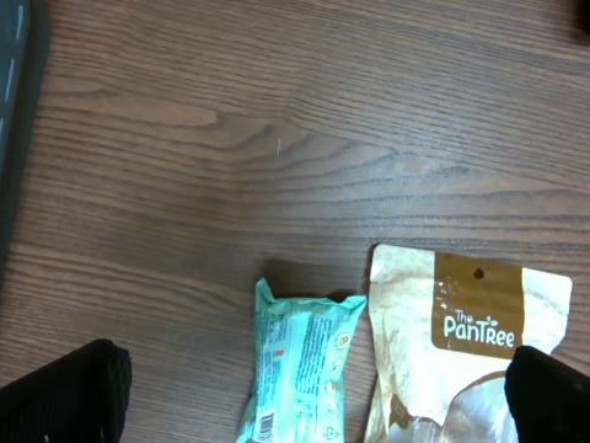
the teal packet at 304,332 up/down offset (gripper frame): Down: 4 in.
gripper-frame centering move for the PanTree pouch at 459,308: Right: 4 in / down: 4 in.
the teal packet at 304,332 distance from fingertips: 7 in.
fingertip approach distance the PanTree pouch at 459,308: 6 in.
